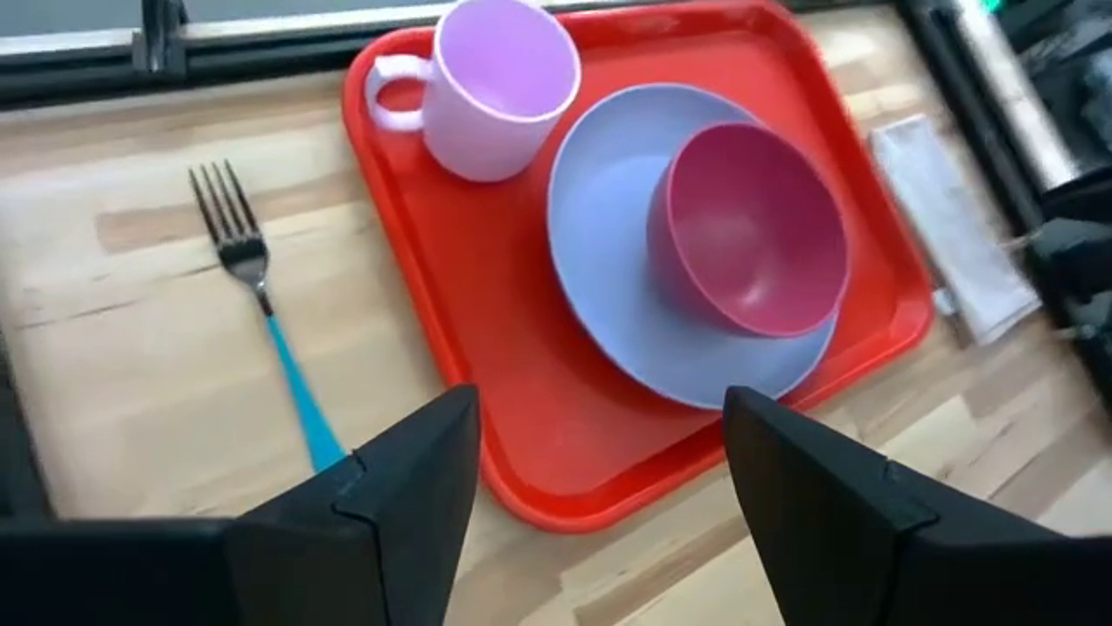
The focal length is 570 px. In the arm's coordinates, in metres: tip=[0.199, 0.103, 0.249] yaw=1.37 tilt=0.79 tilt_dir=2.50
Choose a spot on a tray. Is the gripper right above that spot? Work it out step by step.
Tray: at (593, 444)
Spot straight below the gripper: (407, 490)
Gap right in the image ≈ 0.119 m
Gap up in the image ≈ 0.031 m
Image right, in the arm's axes = (cos(yaw), sin(yaw)) = (cos(1.37), sin(1.37)) = (0.199, 0.980)
Image up, in the arm's axes = (-sin(yaw), cos(yaw)) = (-0.980, 0.199)
Move = gap right × image right + gap up × image up = 0.119 × (0.199, 0.980) + 0.031 × (-0.980, 0.199) = (-0.007, 0.123) m
Target = tip + move = (0.199, 0.103) + (-0.007, 0.123) = (0.192, 0.226) m
Length of the move = √((-0.007)² + 0.123²) = 0.123 m
Lined up (within 0.02 m)? 0.123 ≥ 0.02, so no
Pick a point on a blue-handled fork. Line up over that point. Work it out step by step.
Blue-handled fork: at (221, 199)
Spot straight below the gripper: (407, 490)
Gap right in the image ≈ -0.125 m
Gap up in the image ≈ 0.164 m
Image right, in the arm's axes = (cos(yaw), sin(yaw)) = (cos(1.37), sin(1.37)) = (0.199, 0.980)
Image up, in the arm's axes = (-sin(yaw), cos(yaw)) = (-0.980, 0.199)
Move = gap right × image right + gap up × image up = -0.125 × (0.199, 0.980) + 0.164 × (-0.980, 0.199) = (-0.186, -0.090) m
Target = tip + move = (0.199, 0.103) + (-0.186, -0.090) = (0.013, 0.013) m
Length of the move = √((-0.186)² + (-0.090)²) = 0.207 m
Lined up before moving (within 0.02 m)? 0.207 ≥ 0.02, so no
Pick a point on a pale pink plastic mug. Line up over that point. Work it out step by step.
Pale pink plastic mug: at (499, 75)
Spot straight below the gripper: (407, 490)
Gap right in the image ≈ 0.027 m
Gap up in the image ≈ 0.260 m
Image right, in the arm's axes = (cos(yaw), sin(yaw)) = (cos(1.37), sin(1.37)) = (0.199, 0.980)
Image up, in the arm's axes = (-sin(yaw), cos(yaw)) = (-0.980, 0.199)
Move = gap right × image right + gap up × image up = 0.027 × (0.199, 0.980) + 0.260 × (-0.980, 0.199) = (-0.249, 0.078) m
Target = tip + move = (0.199, 0.103) + (-0.249, 0.078) = (-0.050, 0.181) m
Length of the move = √((-0.249)² + 0.078²) = 0.261 m
Lined up before moving (within 0.02 m)? 0.261 ≥ 0.02, so no
